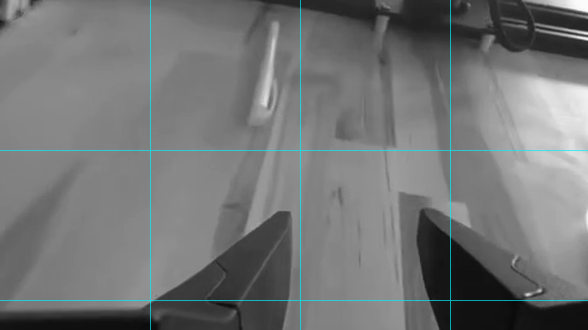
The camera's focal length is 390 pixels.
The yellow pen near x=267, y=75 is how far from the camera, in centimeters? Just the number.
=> 29
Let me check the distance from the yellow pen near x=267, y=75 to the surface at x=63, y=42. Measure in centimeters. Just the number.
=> 16
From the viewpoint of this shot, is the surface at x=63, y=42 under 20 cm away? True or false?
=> False
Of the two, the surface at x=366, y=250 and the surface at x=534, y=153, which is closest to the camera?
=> surface at x=366, y=250
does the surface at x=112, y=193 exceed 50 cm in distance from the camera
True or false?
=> False
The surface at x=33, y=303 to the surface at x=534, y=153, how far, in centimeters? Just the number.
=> 32
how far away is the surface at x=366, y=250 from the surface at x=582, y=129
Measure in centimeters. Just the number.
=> 23
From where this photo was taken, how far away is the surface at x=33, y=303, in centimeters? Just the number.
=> 18
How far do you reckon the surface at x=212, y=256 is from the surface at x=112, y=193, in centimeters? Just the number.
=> 7
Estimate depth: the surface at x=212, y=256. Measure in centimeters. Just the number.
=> 20
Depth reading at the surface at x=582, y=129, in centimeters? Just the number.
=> 30
